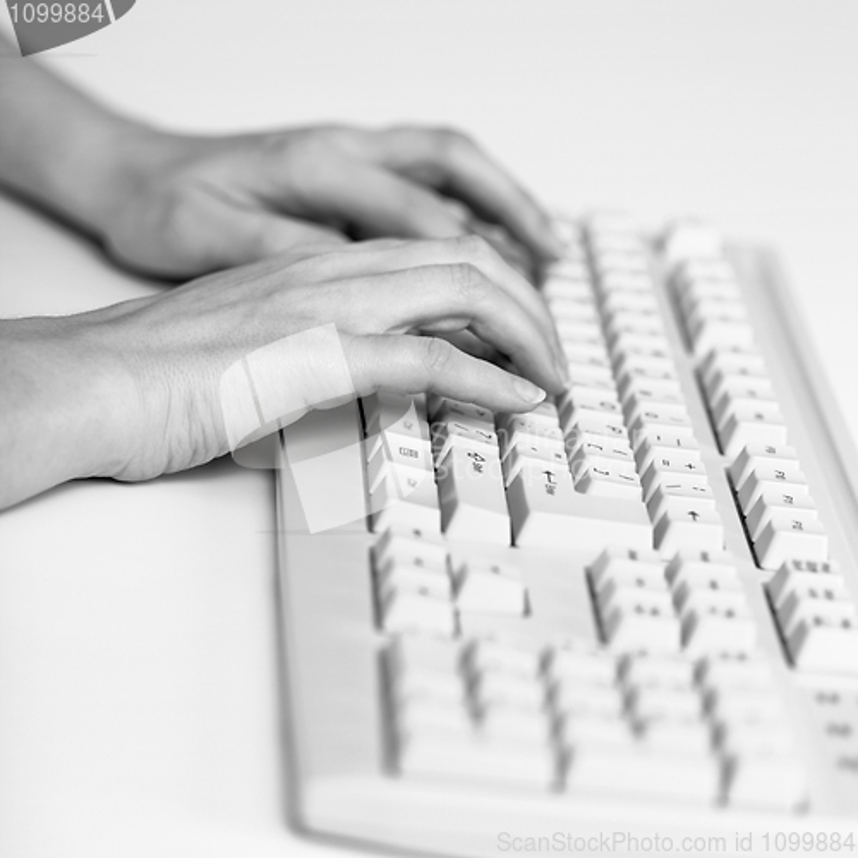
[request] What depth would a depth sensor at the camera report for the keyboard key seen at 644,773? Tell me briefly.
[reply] It's roughly 17.4 inches from the lens.
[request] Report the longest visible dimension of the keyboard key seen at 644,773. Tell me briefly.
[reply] Looks like 1.4 inches.
